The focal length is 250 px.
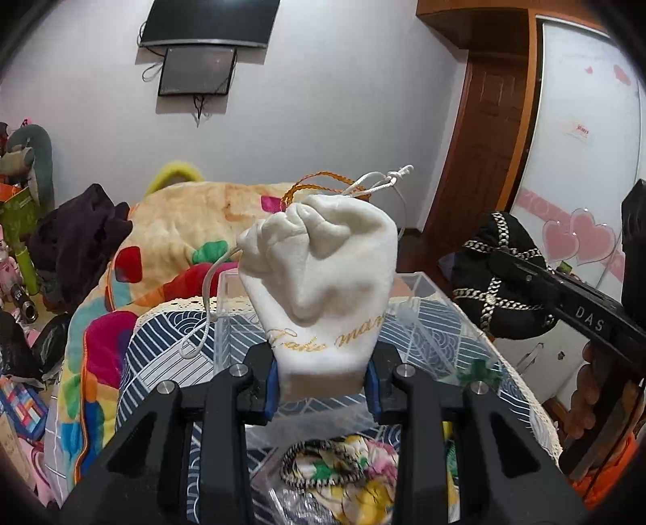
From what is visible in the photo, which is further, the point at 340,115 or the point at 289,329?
the point at 340,115

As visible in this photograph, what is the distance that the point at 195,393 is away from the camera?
0.067 m

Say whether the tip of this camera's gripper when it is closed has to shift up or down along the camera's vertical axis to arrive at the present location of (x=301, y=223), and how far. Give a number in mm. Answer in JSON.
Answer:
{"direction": "up", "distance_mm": 50}

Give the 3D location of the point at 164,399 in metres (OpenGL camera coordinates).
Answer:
(-0.049, -0.043, -0.057)

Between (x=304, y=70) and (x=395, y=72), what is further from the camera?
(x=395, y=72)

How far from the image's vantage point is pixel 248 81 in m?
1.089

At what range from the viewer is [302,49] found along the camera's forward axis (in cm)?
108.4

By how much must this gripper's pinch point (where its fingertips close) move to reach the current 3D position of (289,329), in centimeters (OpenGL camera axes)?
(-1.3, 0.8, 3.8)

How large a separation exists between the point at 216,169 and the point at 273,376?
4.902 feet

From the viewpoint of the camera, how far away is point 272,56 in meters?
1.049

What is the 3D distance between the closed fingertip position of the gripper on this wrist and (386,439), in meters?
0.154

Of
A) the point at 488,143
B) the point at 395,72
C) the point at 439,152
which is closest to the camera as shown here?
the point at 395,72

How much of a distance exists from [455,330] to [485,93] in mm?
2289

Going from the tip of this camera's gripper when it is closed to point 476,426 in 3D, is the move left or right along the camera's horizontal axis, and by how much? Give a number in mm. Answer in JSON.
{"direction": "right", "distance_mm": 43}

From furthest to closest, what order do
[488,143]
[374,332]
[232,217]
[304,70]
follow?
1. [488,143]
2. [304,70]
3. [232,217]
4. [374,332]

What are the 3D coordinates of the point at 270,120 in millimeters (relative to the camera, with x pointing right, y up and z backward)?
(-316, 836, -1284)

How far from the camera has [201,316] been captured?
0.904 ft

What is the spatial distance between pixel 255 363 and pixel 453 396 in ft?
0.232

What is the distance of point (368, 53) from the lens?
4.063 feet

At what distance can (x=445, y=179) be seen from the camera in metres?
2.027

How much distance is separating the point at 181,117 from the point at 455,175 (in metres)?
2.152

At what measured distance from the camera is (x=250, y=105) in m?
1.182

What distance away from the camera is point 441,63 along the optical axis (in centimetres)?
146.2

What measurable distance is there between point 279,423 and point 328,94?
167.3cm

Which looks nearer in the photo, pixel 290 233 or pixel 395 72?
pixel 290 233

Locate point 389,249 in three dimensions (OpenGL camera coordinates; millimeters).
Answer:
(26, 4, -94)

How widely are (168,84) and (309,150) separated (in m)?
0.994
